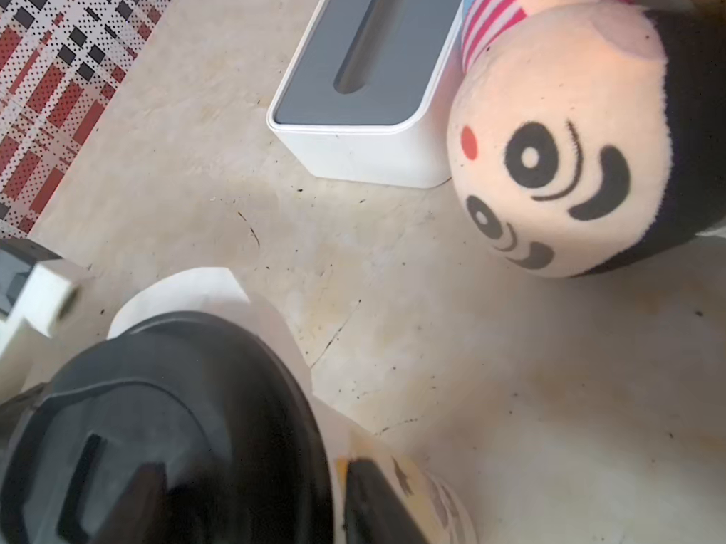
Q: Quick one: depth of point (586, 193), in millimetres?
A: ~199 mm
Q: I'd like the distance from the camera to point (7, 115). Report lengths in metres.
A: ~0.550 m
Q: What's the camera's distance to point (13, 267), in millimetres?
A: ~197 mm
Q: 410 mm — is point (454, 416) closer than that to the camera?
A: yes
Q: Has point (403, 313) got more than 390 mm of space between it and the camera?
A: no
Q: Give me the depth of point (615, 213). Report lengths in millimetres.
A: ~203 mm
